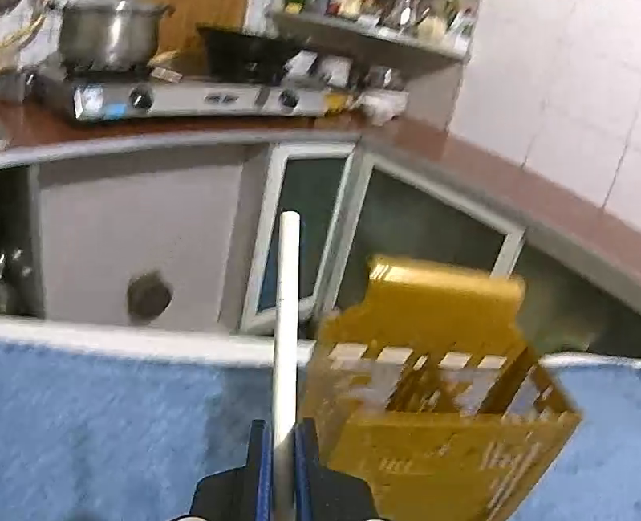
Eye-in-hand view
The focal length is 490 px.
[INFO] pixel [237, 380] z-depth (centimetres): 38.4
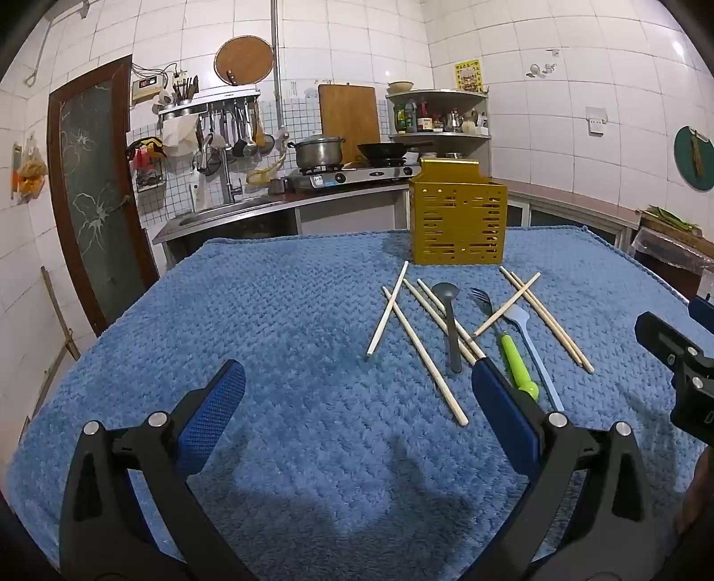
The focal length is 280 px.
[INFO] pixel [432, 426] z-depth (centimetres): 17.0
